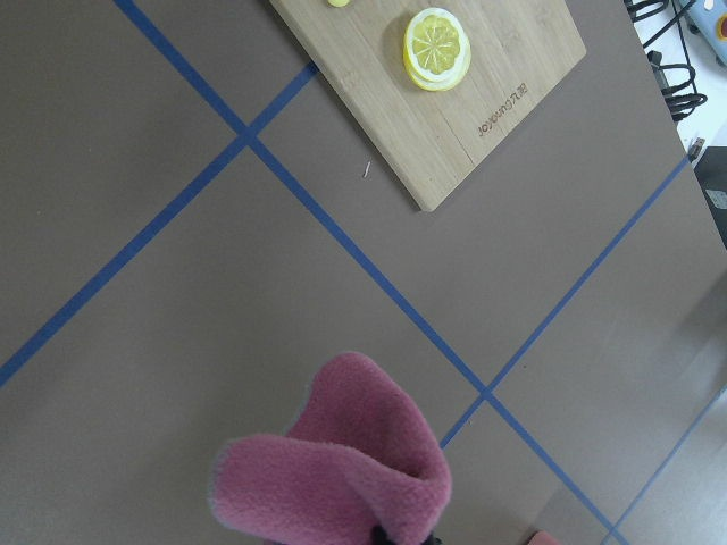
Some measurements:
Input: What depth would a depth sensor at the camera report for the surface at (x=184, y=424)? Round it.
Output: 46 centimetres
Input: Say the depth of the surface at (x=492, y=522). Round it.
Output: 67 centimetres
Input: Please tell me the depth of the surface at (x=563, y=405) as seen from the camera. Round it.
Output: 68 centimetres
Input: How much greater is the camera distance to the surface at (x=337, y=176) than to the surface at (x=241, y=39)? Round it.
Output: 6 centimetres
